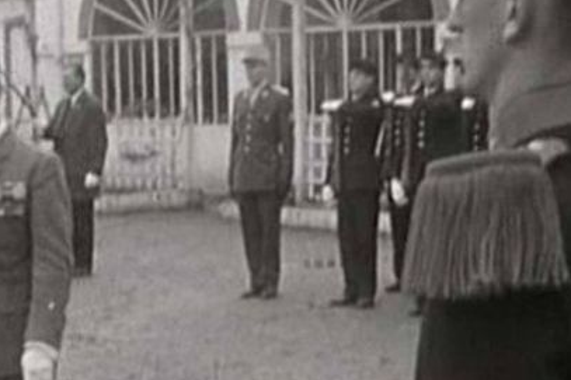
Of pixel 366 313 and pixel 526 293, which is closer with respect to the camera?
pixel 526 293

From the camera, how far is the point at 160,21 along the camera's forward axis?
1134 inches

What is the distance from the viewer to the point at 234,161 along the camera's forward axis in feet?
56.9

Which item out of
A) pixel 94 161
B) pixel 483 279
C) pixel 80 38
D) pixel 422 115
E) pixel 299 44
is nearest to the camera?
pixel 483 279

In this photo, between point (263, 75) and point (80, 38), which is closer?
point (263, 75)

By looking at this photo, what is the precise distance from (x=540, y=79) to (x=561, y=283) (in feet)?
0.96

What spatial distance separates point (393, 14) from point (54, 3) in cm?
687

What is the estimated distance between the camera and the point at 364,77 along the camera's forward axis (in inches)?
642

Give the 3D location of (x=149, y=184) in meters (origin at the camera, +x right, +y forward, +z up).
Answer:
(-1.74, 28.37, 0.07)

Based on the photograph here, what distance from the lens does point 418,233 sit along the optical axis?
241 centimetres

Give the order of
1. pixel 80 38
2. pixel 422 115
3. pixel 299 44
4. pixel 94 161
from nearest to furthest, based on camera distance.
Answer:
pixel 422 115, pixel 94 161, pixel 299 44, pixel 80 38

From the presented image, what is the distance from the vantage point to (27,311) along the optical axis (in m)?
7.17

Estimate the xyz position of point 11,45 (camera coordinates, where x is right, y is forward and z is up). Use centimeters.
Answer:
(-397, 3223, 210)

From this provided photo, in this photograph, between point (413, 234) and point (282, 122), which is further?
point (282, 122)

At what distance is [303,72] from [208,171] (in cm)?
408

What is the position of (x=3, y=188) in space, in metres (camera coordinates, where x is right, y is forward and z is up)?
(-0.92, 7.25, 0.00)

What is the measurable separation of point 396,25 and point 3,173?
1811 centimetres

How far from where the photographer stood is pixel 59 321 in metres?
6.93

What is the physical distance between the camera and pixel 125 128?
28990 millimetres

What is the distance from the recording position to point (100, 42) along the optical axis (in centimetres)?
2976

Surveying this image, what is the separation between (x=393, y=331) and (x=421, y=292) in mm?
12409

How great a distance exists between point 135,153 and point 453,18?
25898mm

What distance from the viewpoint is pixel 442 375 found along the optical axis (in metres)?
2.36
